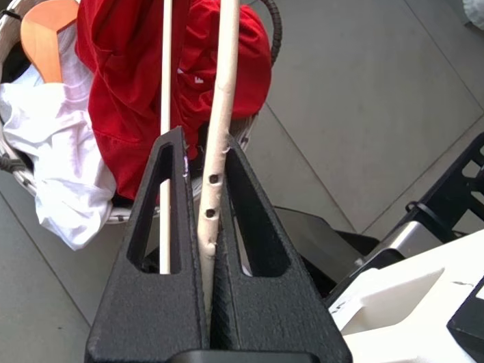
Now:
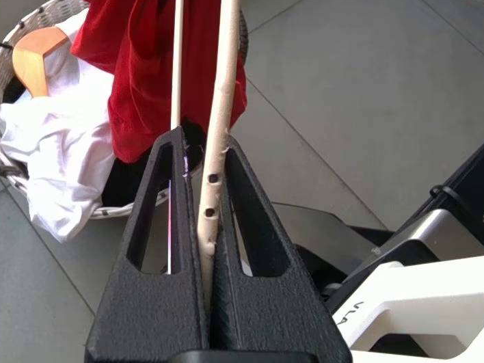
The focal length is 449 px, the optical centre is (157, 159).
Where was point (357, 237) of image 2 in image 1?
[343, 244]
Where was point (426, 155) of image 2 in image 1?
[388, 154]
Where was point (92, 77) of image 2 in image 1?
hidden
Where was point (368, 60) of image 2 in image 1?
[349, 53]
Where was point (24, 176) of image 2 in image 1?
[30, 170]
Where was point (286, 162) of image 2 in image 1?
[266, 151]
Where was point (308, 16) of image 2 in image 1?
out of view
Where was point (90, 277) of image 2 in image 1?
[67, 258]
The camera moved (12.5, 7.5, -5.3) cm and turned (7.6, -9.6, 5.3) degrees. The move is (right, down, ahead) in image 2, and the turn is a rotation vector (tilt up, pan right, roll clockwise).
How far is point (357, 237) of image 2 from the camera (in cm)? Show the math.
In image 1: (343, 244)
Lens distortion: small
Without the rotation = (343, 244) rotated by (-7.6, 9.6, -5.3) degrees = (459, 295)
Parallax in x = 459 − 357 = 102 px
Pixels from centre = 459 − 157 = 302 px
Depth = (focal length × move right − pixels from centre × move ahead) ÷ parallax = (449 × 12.5 − 302 × (-5.3)) ÷ 102 = (5612.5 − (-1600.6)) ÷ 102 = 7213.1 ÷ 102 = 70.7 cm
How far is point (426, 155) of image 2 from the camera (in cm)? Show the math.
In image 1: (388, 154)
Lens distortion: small
Without the rotation = (388, 154) rotated by (-7.6, 9.6, -5.3) degrees = (496, 189)
Parallax in x = 496 − 426 = 70 px
Pixels from centre = 496 − 157 = 339 px
Depth = (focal length × move right − pixels from centre × move ahead) ÷ parallax = (449 × 12.5 − 339 × (-5.3)) ÷ 70 = (5612.5 − (-1796.7)) ÷ 70 = 7409.2 ÷ 70 = 105.8 cm
